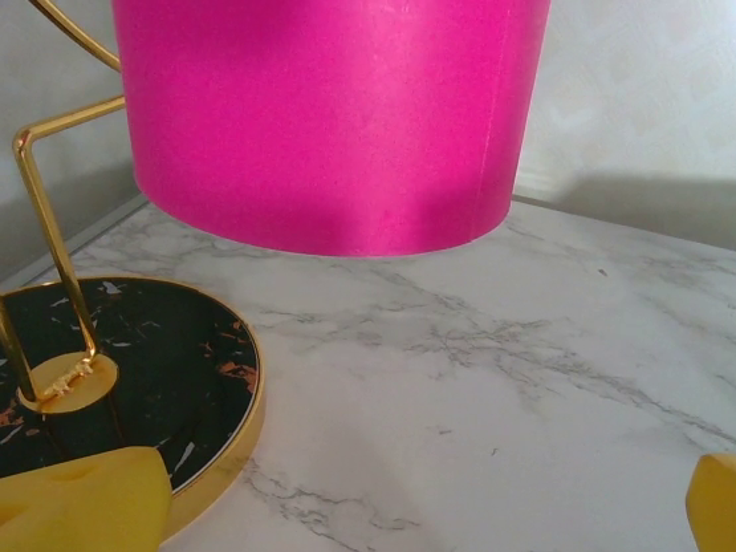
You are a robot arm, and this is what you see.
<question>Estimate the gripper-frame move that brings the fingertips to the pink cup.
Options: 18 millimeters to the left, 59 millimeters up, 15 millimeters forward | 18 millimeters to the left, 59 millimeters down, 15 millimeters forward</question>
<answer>18 millimeters to the left, 59 millimeters up, 15 millimeters forward</answer>
